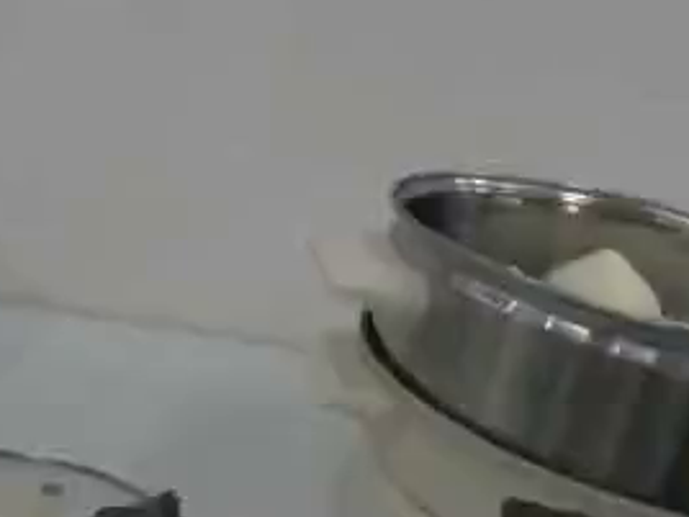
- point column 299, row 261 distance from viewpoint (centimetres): 76
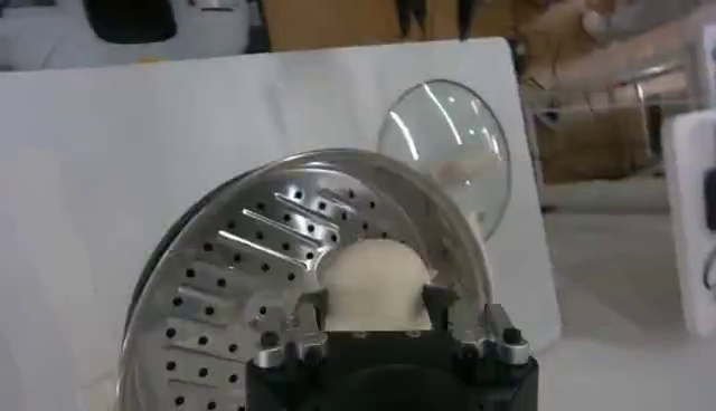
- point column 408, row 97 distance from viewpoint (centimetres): 57
